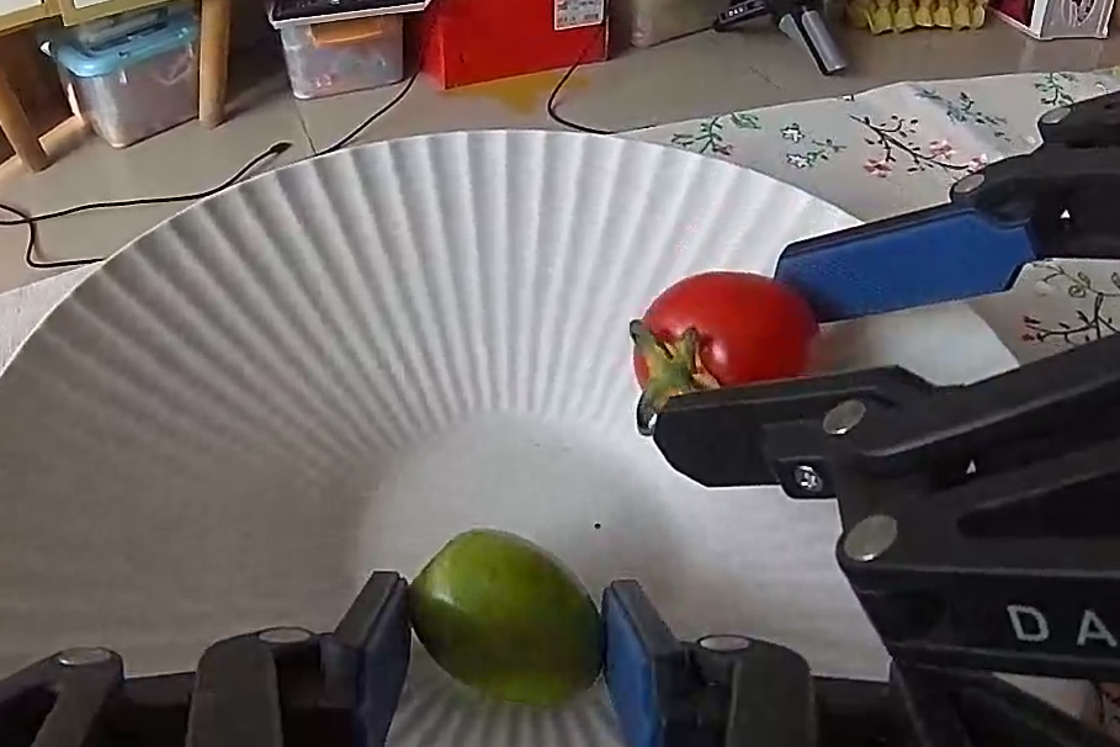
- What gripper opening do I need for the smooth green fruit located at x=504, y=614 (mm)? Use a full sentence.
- Measured across, the smooth green fruit located at x=504, y=614 comes to 34 mm.
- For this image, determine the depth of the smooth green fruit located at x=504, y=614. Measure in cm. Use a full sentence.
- The distance from the camera to the smooth green fruit located at x=504, y=614 is 14 cm.
